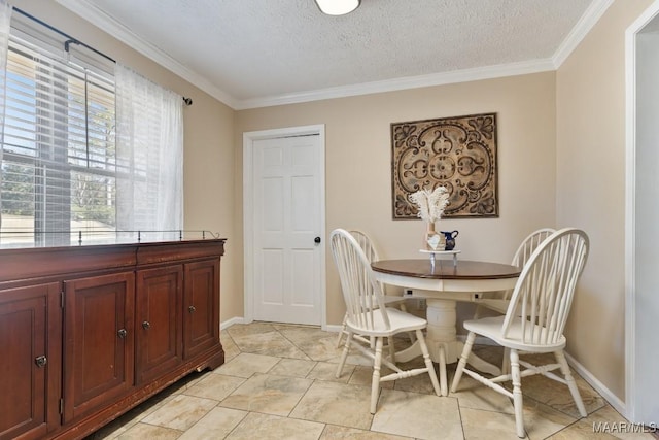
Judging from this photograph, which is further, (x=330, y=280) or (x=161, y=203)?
(x=330, y=280)

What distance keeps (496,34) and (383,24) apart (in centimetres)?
84

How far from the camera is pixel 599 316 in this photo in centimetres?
205

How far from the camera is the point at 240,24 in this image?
7.27ft

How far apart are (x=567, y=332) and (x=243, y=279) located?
2.99m

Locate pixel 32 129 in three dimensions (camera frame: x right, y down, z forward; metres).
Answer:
(-1.61, -0.49, 1.78)

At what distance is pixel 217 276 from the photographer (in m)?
2.46

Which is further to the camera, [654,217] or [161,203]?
[161,203]

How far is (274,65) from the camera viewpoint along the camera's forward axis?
2.80 m

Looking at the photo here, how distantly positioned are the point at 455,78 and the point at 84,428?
3.49 metres

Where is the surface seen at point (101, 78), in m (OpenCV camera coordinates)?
(-1.50, -0.93, 2.16)

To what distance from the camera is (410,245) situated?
10.0 ft

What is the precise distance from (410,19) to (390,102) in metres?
0.99

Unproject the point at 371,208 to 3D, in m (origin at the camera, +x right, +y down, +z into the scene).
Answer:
(0.40, -0.11, 3.18)

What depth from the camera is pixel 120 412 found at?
5.51 feet

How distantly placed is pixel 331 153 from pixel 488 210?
1.56 m

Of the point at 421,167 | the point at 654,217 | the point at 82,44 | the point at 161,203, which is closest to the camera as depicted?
the point at 654,217

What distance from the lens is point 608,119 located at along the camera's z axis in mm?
1952

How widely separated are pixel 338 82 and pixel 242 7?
1.26 meters

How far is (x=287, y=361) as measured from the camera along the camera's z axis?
2.54 metres

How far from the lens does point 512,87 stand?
9.34ft

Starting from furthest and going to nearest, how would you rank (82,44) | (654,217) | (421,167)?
(421,167) > (82,44) > (654,217)

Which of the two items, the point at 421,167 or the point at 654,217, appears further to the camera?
the point at 421,167
